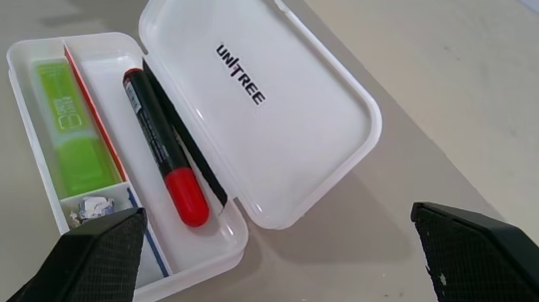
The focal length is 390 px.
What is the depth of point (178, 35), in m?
0.268
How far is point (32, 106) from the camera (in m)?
0.251
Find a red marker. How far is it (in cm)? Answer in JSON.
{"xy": [180, 179], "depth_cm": 22.5}
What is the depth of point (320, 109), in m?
0.195
